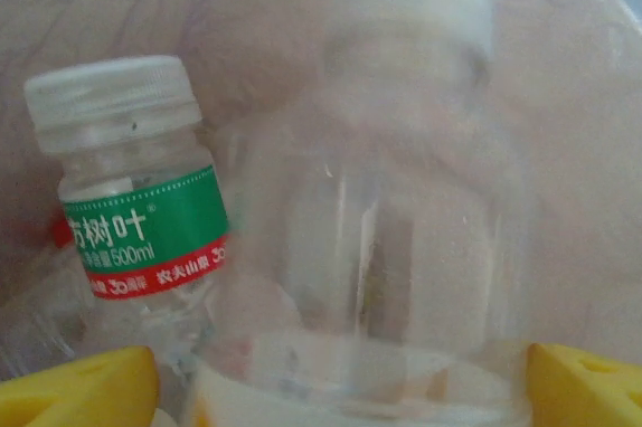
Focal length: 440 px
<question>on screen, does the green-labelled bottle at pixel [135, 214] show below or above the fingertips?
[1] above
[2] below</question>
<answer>1</answer>
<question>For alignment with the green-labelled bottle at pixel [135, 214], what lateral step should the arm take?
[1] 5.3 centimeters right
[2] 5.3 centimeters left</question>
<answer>2</answer>
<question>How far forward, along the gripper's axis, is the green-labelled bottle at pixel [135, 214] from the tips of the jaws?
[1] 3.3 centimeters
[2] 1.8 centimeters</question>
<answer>1</answer>
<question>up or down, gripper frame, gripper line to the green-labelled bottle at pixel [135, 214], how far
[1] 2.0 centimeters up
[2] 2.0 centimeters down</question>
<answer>1</answer>
